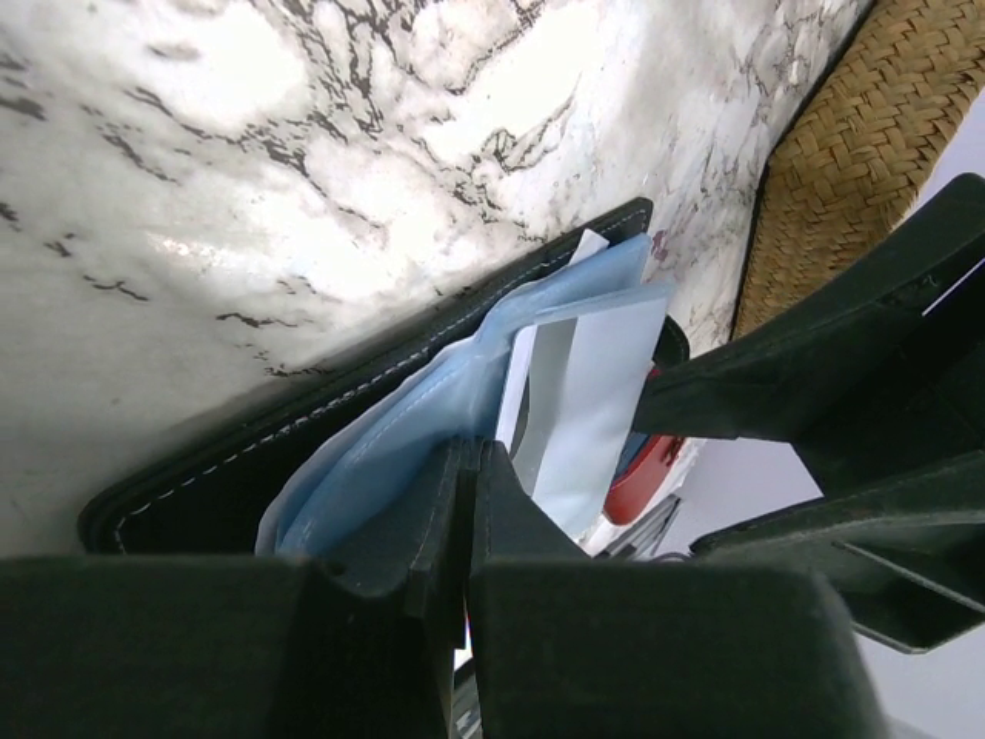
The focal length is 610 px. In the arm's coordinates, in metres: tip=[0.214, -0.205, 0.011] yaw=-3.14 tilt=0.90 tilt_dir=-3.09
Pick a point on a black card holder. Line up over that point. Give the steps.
Black card holder: pixel (200, 501)
Spot straight below the gripper: (451, 440)
Error right in the image ≈ -0.055 m
Error up in the image ≈ 0.048 m, ignoring height (the point only appears below the landing spot because of the viewpoint)
Image right, in the arm's axes = (cos(yaw), sin(yaw)) = (cos(-3.14), sin(-3.14)) = (-1.000, -0.002)
Image up, in the arm's axes = (-sin(yaw), cos(yaw)) = (0.002, -1.000)
Move = error right · image right + error up · image up = -0.055 · (-1.000, -0.002) + 0.048 · (0.002, -1.000) = (0.055, -0.048) m
Goal = tip + move = (0.214, -0.205) + (0.055, -0.048) = (0.269, -0.253) m
Length of the move = √(0.055² + (-0.048)²) = 0.073 m
Lined up before moving (within 0.02 m)? 0.073 ≥ 0.02, so no
